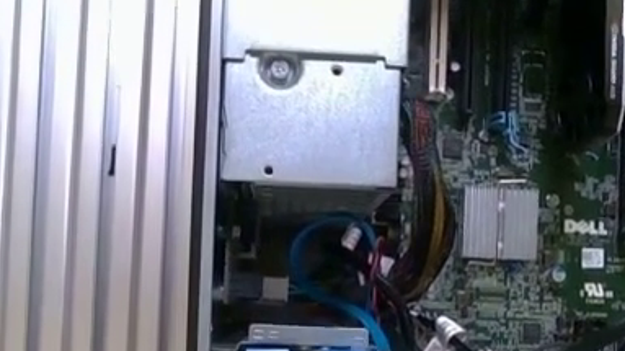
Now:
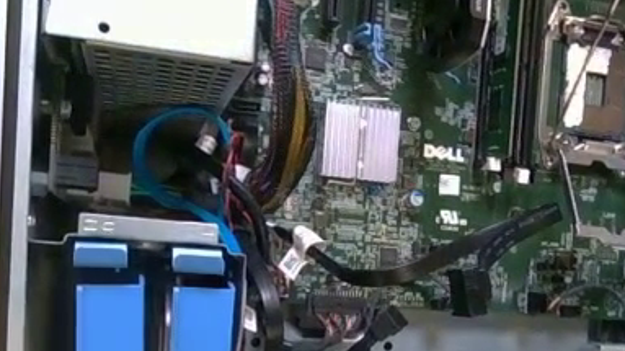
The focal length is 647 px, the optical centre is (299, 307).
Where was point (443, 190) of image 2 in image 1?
[586, 263]
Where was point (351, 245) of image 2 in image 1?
[494, 322]
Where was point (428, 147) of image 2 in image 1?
[568, 222]
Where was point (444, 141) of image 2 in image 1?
[585, 215]
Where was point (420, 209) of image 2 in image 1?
[563, 284]
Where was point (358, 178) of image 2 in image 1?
[498, 258]
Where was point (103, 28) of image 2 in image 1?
[268, 171]
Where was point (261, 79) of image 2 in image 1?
[402, 173]
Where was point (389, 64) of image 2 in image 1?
[524, 147]
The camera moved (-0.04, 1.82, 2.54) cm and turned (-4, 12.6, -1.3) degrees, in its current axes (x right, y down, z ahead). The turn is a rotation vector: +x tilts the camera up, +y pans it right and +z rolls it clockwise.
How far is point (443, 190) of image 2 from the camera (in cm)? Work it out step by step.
In image 1: (586, 263)
Lens distortion: small
Without the rotation = (586, 263) rotated by (4, -12.6, 1.3) degrees = (431, 226)
Shift in y = 226 - 190 = 36 px
Pixels from centre = 226 - 307 = -81 px
Depth = (focal length * move down - pixels from centre * move ahead) / shift = (647 * 1.82 - (-81) * 2.54) / 36 = (1177.54 - (-205.74)) / 36 = 1383.28 / 36 = 38.4 cm
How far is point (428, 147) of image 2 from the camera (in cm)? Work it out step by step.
In image 1: (568, 222)
Lens distortion: small
Without the rotation = (568, 222) rotated by (4, -12.6, 1.3) degrees = (417, 187)
Shift in y = 187 - 147 = 40 px
Pixels from centre = 187 - 307 = -120 px
Depth = (focal length * move down - pixels from centre * move ahead) / shift = (647 * 1.82 - (-120) * 2.54) / 40 = (1177.54 - (-304.8)) / 40 = 1482.34 / 40 = 37.1 cm
